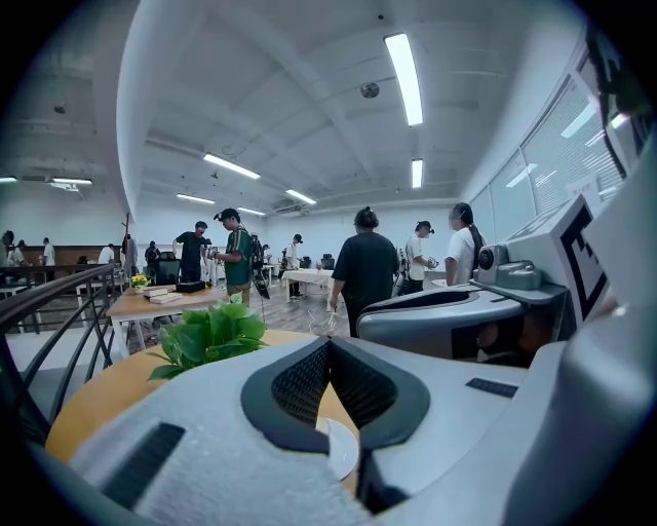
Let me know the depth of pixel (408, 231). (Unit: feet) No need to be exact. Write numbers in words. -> fifteen feet
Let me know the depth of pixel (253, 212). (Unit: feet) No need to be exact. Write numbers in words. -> nineteen feet
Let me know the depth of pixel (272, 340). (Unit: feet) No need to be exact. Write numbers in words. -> two feet
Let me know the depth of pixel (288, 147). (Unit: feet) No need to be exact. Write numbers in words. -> ten feet
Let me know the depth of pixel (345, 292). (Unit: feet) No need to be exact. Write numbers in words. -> four feet
